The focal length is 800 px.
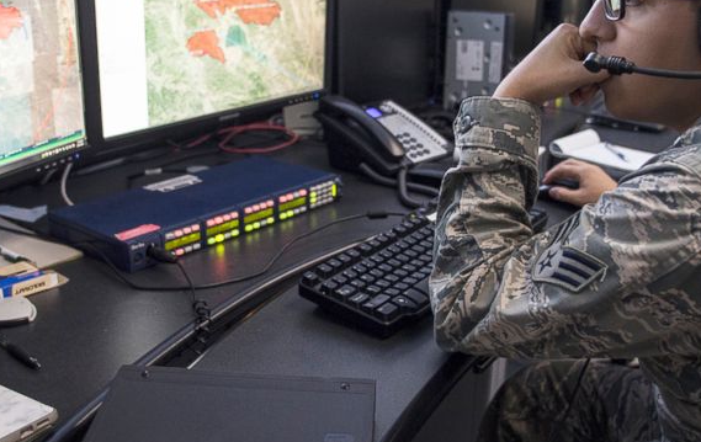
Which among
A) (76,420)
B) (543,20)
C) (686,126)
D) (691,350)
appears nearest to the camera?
(76,420)

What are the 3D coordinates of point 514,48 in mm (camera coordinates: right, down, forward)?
(429, -454, 2138)

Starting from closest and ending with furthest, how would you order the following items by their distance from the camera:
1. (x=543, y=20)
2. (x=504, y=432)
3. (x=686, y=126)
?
(x=686, y=126) < (x=504, y=432) < (x=543, y=20)

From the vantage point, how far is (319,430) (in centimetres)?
63

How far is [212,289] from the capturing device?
92 cm

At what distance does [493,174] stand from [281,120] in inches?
32.0

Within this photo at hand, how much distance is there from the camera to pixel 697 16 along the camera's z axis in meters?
0.82

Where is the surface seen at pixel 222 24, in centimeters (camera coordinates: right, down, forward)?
(-21, -32, 130)

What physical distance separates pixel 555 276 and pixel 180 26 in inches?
28.7

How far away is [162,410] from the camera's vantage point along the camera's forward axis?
2.11ft

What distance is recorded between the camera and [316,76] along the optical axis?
1.54 metres

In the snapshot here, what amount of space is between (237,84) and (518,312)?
0.75 meters

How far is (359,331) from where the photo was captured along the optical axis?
2.80 feet

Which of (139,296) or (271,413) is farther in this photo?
(139,296)

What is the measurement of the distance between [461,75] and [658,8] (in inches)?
40.9

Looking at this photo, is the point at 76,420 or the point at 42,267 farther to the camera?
the point at 42,267

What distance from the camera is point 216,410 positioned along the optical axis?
65cm

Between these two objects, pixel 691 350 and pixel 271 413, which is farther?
pixel 691 350

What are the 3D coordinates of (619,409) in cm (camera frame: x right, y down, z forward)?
(36, 26, 111)

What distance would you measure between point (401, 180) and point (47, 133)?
0.55 m

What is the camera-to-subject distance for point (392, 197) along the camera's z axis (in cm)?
128

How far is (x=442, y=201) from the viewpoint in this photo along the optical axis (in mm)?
943

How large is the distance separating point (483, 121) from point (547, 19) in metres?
1.67
